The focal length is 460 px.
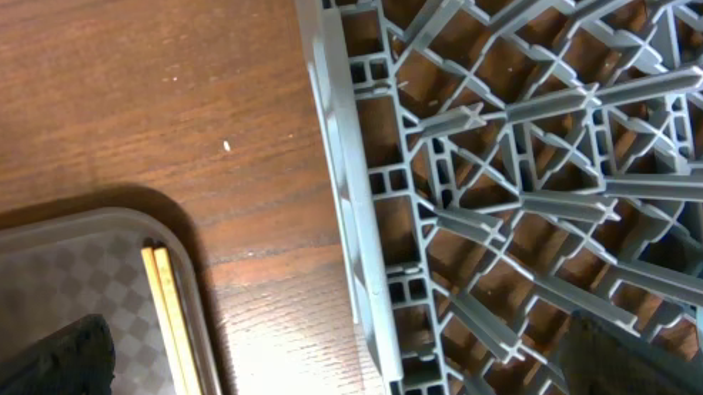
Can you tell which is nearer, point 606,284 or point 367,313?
point 367,313

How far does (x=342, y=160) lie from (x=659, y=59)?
8.46 inches

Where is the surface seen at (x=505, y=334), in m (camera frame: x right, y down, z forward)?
(0.074, 0.066, 0.229)

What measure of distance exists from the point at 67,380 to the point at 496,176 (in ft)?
0.810

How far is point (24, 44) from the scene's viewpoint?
0.273 metres

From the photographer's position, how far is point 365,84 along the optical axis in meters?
0.276

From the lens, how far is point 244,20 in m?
0.283

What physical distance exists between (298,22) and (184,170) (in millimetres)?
117

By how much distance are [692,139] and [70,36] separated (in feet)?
1.288

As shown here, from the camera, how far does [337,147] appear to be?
20.6 cm

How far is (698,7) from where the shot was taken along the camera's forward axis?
0.955 ft

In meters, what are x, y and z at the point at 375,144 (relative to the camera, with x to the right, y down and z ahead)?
(0.014, -0.033, 0.285)

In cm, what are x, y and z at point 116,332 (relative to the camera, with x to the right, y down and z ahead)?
(-14.9, 8.6, 28.7)

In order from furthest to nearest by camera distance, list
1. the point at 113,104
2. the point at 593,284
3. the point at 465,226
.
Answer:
the point at 593,284, the point at 113,104, the point at 465,226

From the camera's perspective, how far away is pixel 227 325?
294mm

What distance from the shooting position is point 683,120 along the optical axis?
290 mm

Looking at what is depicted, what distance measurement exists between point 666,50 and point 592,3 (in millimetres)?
58

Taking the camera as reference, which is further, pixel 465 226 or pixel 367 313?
pixel 465 226

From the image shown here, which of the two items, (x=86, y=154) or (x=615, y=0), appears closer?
(x=615, y=0)

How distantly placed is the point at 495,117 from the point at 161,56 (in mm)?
209

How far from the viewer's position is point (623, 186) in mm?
273

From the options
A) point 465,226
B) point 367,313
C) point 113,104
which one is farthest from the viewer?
point 113,104

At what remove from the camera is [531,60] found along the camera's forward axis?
0.289m
